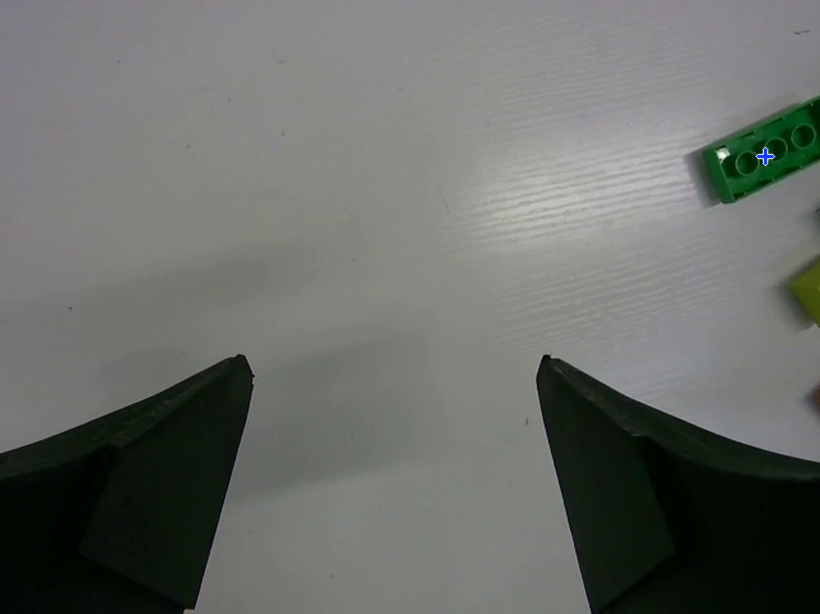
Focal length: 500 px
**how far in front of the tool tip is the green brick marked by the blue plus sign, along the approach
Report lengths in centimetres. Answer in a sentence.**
Depth-wise, along the approach, the green brick marked by the blue plus sign lies in front of the fingers by 14.6 cm.

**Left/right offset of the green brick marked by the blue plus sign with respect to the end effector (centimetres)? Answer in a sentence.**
The side-to-side move that centers the gripper on the green brick marked by the blue plus sign is 19.3 cm to the right.

